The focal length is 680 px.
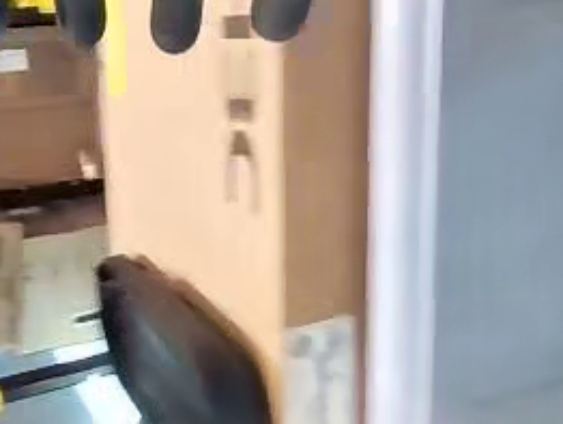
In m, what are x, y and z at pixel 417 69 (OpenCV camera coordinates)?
(0.070, -0.076, 0.394)

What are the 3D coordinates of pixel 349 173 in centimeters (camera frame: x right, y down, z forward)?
(3.7, -2.3, 42.6)

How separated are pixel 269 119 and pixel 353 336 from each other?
0.144m

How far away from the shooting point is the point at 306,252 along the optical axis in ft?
1.372

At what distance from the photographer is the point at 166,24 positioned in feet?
0.567

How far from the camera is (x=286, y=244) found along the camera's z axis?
1.339 ft

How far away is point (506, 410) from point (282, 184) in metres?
0.222

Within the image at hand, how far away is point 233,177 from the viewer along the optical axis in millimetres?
440

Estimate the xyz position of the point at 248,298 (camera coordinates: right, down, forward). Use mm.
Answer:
(-22, 55, 446)

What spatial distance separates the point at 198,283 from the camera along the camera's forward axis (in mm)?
500

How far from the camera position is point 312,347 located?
432 mm

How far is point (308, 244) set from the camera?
417 mm

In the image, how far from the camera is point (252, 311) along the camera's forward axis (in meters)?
0.442

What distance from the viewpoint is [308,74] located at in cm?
39.5
